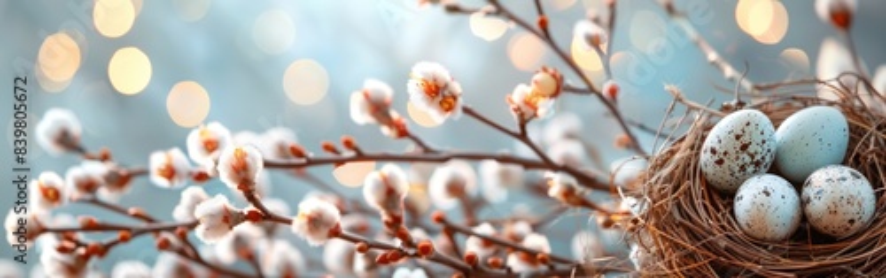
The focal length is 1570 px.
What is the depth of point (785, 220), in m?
0.53
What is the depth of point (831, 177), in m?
0.54
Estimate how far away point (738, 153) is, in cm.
54.7
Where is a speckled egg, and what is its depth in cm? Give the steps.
Pixel: (738, 149)
Edge pixels: (709, 183), (764, 115)
Apparent size = sqrt((764 - 709)^2 + (183 - 115)^2) = 87 px
Real size ≈ 3.1 cm
Depth = focal length * real size / apparent size = 1570 * 3.1 / 87 = 55.9 cm
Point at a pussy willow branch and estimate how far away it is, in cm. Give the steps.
Pixel: (438, 160)
Edge pixels: (268, 160), (608, 185)
Apparent size = sqrt((608 - 268)^2 + (185 - 160)^2) = 341 px
Real size ≈ 14.3 cm
Depth = focal length * real size / apparent size = 1570 * 14.3 / 341 = 65.8 cm
